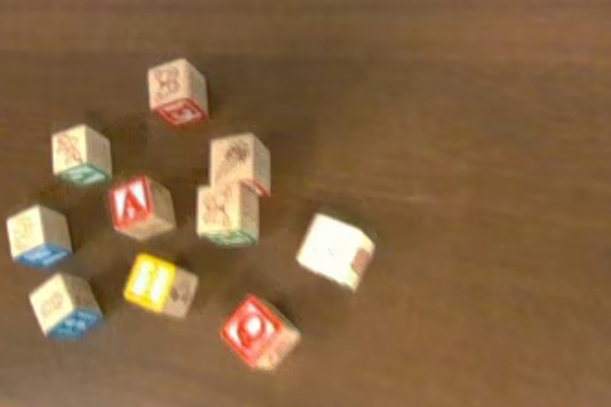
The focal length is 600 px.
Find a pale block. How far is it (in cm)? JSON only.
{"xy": [39, 234], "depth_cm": 41.2}
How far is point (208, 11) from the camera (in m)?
0.444
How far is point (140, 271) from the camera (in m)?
0.377
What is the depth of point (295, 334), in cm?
35.7
